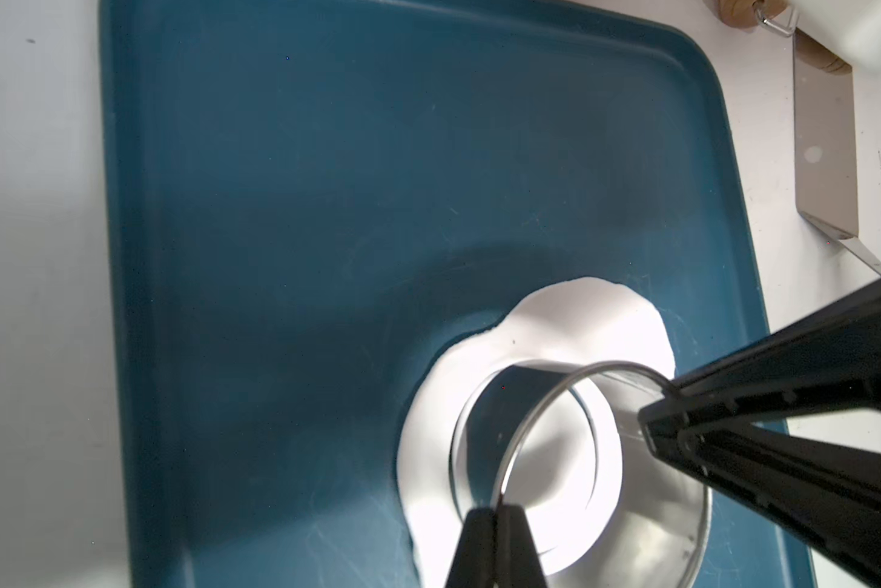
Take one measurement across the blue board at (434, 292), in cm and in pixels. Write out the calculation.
True span ≈ 27.1 cm
Endpoints: (114, 307), (756, 278)
Span in pixels = √((756 − 114)² + (307 − 278)²) = 643 px
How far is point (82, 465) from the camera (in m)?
0.11
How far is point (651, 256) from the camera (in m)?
0.20
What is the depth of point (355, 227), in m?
0.15
